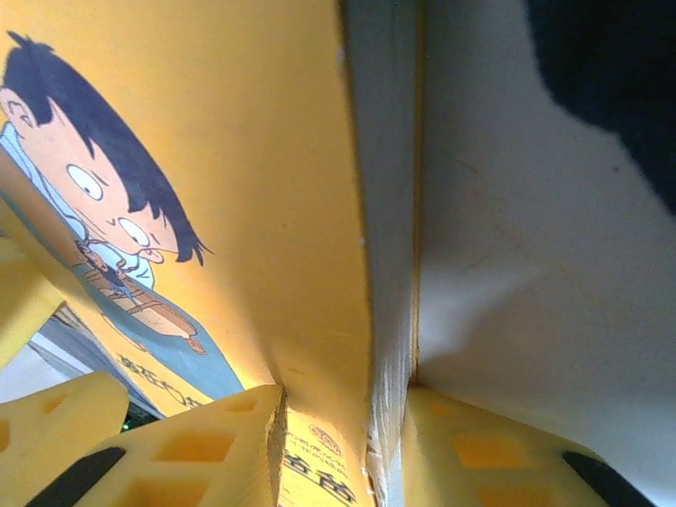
Please verify whether the lens is less than 20 cm from pixel (x=29, y=75).
[A] No [B] Yes
[B]
For the log: distance between pixel (x=427, y=475) and pixel (x=29, y=75)?
[A] 8.8 cm [B] 3.3 cm [C] 5.4 cm [D] 14.4 cm
[A]
I wonder if pixel (x=273, y=338) is further away from the camera than the bag located at (x=613, y=74).
[A] Yes [B] No
[A]
How far from the camera would you say pixel (x=158, y=452) is?
[A] 2.9 cm [B] 6.3 cm
[B]
how far is it the bag located at (x=613, y=74) to pixel (x=26, y=166)
[A] 3.2 cm [B] 5.9 cm [C] 10.7 cm [D] 1.8 cm
[C]
What's the range from the camera to pixel (x=427, y=475)?
[A] 9.8 cm [B] 6.3 cm
[B]
distance camera pixel (x=540, y=420)
[A] 2.0 cm [B] 7.5 cm [C] 3.8 cm
[B]
Taking 18 cm as the threshold, is pixel (x=26, y=166) beyond it from the camera?
[A] No [B] Yes
[A]
